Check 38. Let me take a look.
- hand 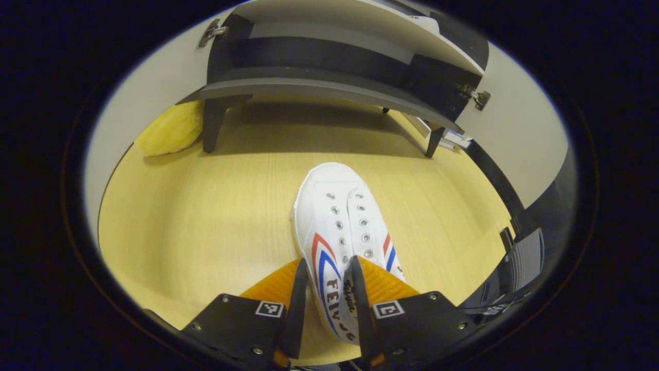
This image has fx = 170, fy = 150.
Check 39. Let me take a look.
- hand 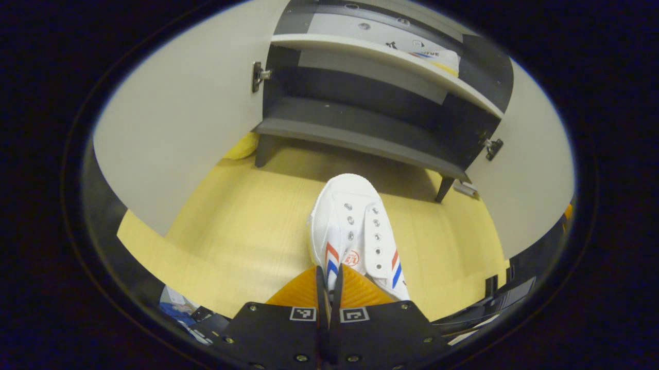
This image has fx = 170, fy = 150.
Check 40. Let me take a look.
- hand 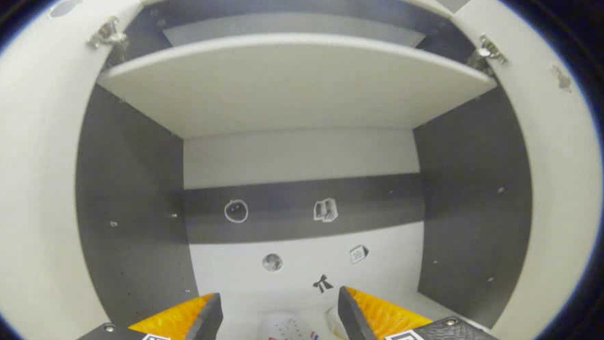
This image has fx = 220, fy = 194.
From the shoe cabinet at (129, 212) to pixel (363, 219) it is 39.9 cm.
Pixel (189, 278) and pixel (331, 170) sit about 36.7 cm from each other.
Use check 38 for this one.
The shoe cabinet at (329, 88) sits 15.7 cm from the camera.
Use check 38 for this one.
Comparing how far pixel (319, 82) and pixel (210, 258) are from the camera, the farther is pixel (319, 82).
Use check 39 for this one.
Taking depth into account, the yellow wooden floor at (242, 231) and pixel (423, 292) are 23.3 cm apart.
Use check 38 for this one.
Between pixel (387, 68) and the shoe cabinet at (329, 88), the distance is 35.8 cm.
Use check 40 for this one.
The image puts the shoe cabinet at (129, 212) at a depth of 19.8 cm.
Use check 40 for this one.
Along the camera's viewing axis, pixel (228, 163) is 39.2 cm out.
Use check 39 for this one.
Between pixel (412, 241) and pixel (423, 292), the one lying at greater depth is pixel (412, 241).
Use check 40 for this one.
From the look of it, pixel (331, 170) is 41.8 cm from the camera.
